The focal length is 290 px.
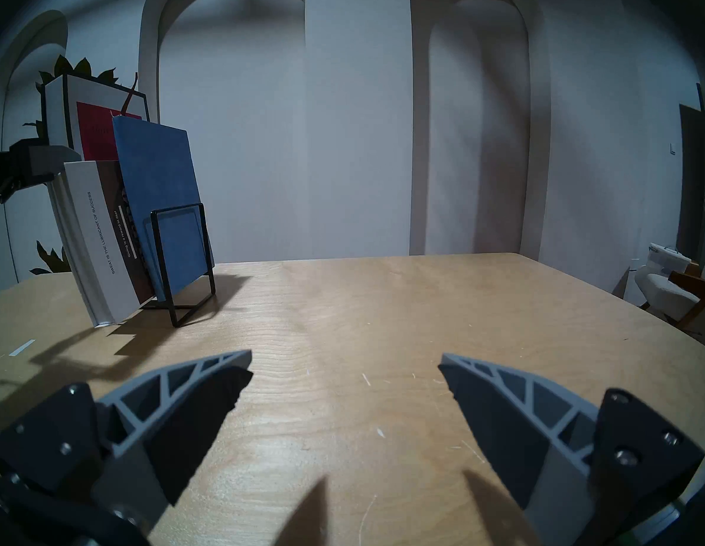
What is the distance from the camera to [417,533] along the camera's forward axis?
0.123 metres

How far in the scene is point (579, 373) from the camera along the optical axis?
0.773 feet

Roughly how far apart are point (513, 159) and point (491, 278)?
150.5 cm

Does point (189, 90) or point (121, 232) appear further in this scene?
point (189, 90)

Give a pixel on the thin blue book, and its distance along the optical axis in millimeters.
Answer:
(156, 175), 335 millimeters

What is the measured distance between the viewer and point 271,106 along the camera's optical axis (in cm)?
139.3

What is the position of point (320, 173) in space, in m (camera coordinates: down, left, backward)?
(-0.475, 0.150, -1.353)

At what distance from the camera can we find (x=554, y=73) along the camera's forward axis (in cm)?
131.6

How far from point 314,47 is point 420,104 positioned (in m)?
0.624

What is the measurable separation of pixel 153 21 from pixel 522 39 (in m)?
2.043

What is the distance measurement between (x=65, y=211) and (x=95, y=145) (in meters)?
0.118

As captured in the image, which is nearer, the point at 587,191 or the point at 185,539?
the point at 185,539

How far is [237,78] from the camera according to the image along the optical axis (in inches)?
52.58

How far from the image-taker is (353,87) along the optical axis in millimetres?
1256

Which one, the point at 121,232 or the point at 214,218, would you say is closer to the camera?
the point at 121,232

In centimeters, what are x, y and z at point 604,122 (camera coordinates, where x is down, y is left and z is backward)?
(-89.5, -150.8, -141.7)

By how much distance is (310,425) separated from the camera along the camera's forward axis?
195 millimetres

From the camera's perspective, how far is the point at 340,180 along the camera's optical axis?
137.0cm
